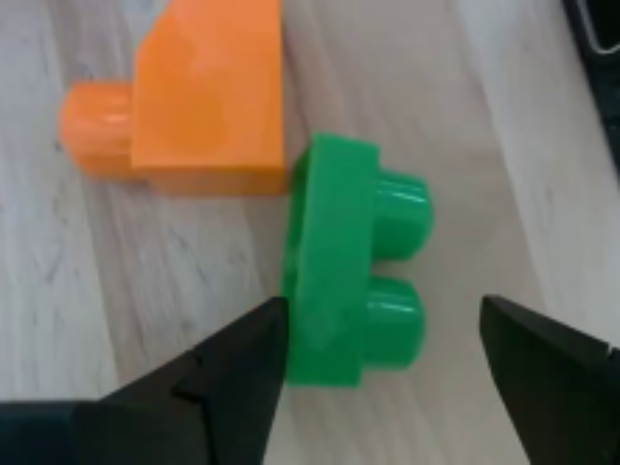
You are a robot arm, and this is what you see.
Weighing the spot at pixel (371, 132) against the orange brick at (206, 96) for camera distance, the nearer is the orange brick at (206, 96).
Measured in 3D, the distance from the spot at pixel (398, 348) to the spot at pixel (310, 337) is 1 in.
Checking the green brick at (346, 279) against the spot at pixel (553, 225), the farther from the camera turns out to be the spot at pixel (553, 225).
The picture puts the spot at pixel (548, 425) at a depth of 3 in.
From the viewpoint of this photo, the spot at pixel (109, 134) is 4 in away.
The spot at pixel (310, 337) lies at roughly 4 in from the camera.
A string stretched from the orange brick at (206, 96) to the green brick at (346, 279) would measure 2 in.
